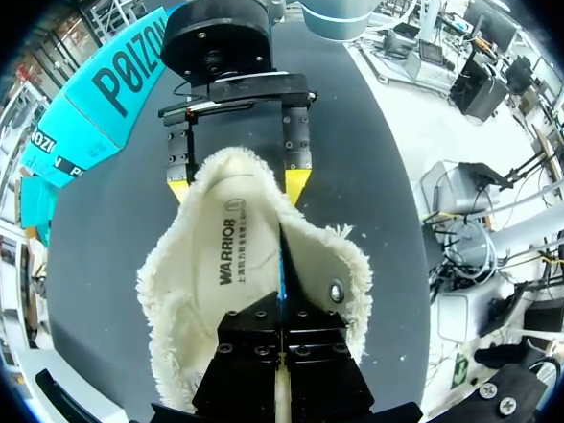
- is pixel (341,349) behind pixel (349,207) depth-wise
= no
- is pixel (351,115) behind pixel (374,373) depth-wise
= yes
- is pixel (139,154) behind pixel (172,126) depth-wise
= yes
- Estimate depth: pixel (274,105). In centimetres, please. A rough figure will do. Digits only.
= 23
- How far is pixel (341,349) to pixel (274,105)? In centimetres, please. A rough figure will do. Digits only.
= 25
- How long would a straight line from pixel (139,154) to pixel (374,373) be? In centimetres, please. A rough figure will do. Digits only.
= 38
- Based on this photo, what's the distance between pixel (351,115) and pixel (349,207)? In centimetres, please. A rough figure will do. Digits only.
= 12
